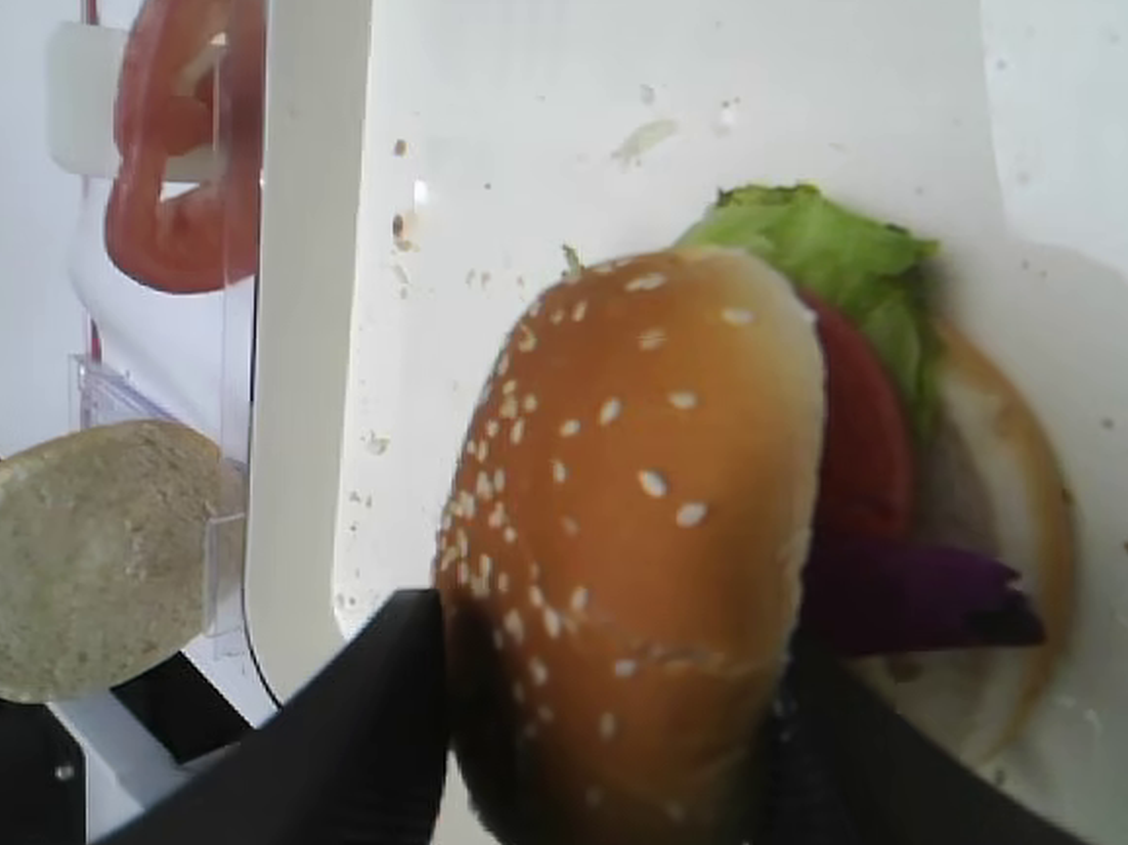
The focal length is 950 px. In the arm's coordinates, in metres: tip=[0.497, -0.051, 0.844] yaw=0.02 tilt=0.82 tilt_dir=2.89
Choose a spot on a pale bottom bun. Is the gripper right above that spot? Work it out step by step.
Pale bottom bun: at (1005, 531)
Where the gripper would land: (588, 667)
Offset right in the picture: about 0.027 m
Offset up in the picture: about 0.011 m
Picture right, in the arm's axes = (cos(yaw), sin(yaw)) = (cos(0.02), sin(0.02)) = (1.000, 0.020)
Picture up, in the arm's axes = (-sin(yaw), cos(yaw)) = (-0.020, 1.000)
Move = offset right * picture right + offset up * picture up = 0.027 * (1.000, 0.020) + 0.011 * (-0.020, 1.000) = (0.027, 0.012) m
New position = tip + move = (0.497, -0.051) + (0.027, 0.012) = (0.524, -0.039) m
Length of the move = sqrt(0.027^2 + 0.012^2) = 0.030 m
Lined up (within 0.02 m)? 0.030 >= 0.02, so no
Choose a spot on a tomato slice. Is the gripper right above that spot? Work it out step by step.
Tomato slice: at (861, 444)
Where the gripper would land: (588, 667)
Offset right in the picture: about 0.013 m
Offset up in the picture: about 0.025 m
Picture right, in the arm's axes = (cos(yaw), sin(yaw)) = (cos(0.02), sin(0.02)) = (1.000, 0.020)
Picture up, in the arm's axes = (-sin(yaw), cos(yaw)) = (-0.020, 1.000)
Move = offset right * picture right + offset up * picture up = 0.013 * (1.000, 0.020) + 0.025 * (-0.020, 1.000) = (0.012, 0.025) m
New position = tip + move = (0.497, -0.051) + (0.012, 0.025) = (0.509, -0.026) m
Length of the move = sqrt(0.012^2 + 0.025^2) = 0.028 m
Lined up (within 0.02 m)? 0.028 >= 0.02, so no
